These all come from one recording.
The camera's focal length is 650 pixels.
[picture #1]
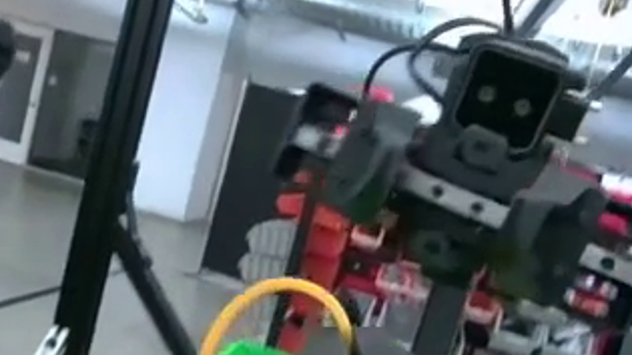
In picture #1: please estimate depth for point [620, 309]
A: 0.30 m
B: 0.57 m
A
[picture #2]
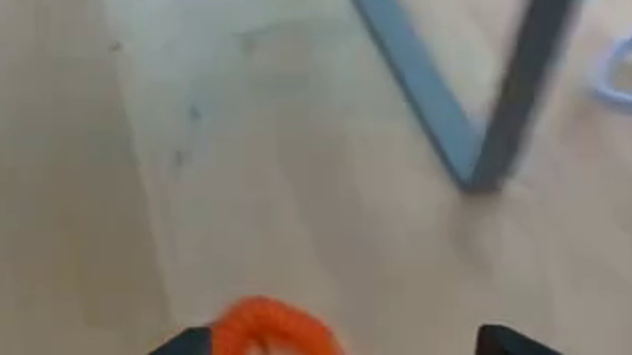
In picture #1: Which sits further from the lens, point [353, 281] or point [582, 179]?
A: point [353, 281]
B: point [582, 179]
A
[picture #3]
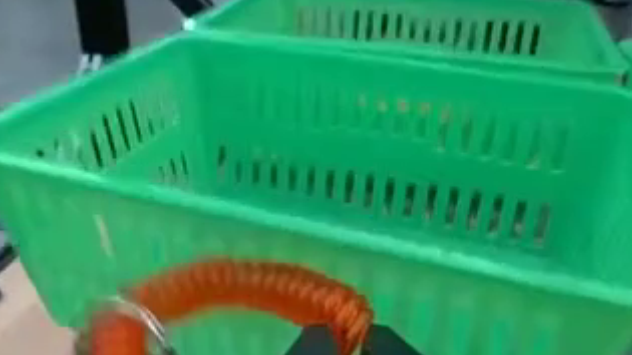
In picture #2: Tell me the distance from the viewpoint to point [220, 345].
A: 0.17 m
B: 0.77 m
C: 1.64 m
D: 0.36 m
A
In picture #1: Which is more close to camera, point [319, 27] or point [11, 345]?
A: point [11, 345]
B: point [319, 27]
A
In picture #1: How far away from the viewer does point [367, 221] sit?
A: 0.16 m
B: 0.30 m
B
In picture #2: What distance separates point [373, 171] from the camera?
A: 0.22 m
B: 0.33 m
A
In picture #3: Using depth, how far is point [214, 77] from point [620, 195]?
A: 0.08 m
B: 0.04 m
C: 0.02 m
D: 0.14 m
D
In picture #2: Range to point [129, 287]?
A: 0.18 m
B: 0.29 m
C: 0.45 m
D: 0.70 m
A
